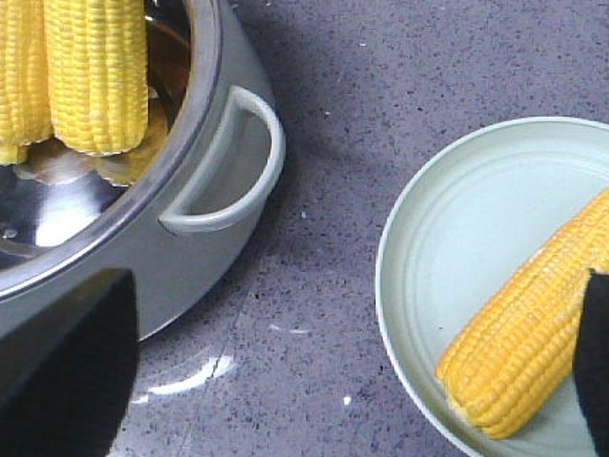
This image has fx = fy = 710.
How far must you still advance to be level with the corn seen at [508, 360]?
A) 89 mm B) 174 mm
B) 174 mm
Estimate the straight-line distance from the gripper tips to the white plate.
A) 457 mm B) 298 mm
B) 298 mm
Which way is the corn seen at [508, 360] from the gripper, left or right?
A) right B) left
A) right
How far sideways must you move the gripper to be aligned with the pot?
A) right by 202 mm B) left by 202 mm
B) left by 202 mm
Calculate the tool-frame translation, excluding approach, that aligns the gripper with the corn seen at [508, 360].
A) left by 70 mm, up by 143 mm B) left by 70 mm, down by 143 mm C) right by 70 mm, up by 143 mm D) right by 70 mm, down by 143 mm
D) right by 70 mm, down by 143 mm
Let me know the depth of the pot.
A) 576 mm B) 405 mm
B) 405 mm
